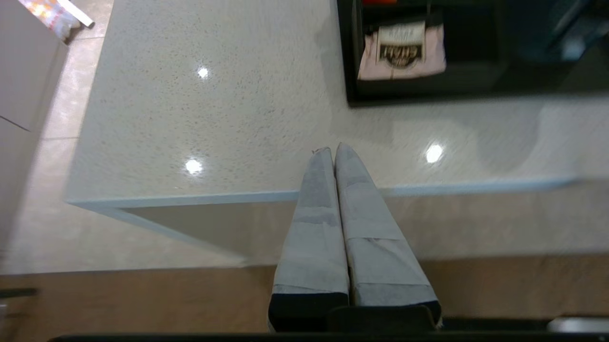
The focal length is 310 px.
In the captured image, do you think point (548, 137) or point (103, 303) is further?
point (103, 303)

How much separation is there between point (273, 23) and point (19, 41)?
1.596 metres

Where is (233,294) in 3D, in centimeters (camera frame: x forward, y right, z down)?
(115.7, -27.0, 45.1)

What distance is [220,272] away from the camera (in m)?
1.185

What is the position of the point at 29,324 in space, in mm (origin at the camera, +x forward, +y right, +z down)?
(1174, -1054, 574)

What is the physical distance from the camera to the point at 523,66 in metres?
0.406

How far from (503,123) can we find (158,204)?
44.9cm

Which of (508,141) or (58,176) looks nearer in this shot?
(508,141)

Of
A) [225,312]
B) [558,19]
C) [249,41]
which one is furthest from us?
[225,312]

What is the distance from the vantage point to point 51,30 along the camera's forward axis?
1554 mm

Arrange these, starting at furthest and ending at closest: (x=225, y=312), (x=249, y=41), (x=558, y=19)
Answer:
(x=225, y=312) > (x=249, y=41) > (x=558, y=19)

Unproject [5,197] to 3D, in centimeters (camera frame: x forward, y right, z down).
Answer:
(128.8, -125.7, 9.8)

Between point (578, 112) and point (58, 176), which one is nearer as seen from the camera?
point (578, 112)

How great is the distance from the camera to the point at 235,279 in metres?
1.174

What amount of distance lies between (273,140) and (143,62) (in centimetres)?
24.0

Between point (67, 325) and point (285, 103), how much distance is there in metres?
1.334

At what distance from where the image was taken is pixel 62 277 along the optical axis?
4.007 ft

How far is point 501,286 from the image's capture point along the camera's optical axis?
3.634 feet

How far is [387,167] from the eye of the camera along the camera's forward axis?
1.222ft

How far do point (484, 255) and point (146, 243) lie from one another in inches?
51.54

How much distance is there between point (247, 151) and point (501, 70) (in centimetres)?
31.3

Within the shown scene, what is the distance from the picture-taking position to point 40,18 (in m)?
1.512

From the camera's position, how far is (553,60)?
1.282ft
